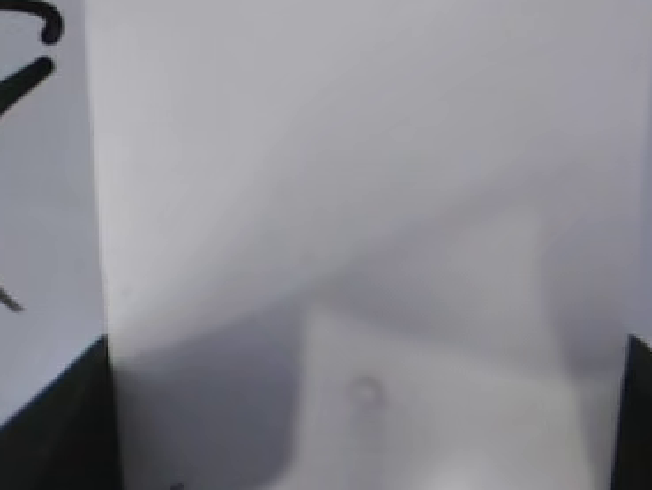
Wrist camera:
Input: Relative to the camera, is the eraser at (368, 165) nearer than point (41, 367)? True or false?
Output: true
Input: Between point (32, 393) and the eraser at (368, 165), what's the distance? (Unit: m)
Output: 0.079
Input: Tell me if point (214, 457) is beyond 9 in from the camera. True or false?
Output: false
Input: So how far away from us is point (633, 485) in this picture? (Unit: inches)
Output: 3.9
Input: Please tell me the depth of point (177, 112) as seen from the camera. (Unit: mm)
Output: 91
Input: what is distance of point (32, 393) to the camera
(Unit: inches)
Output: 5.6
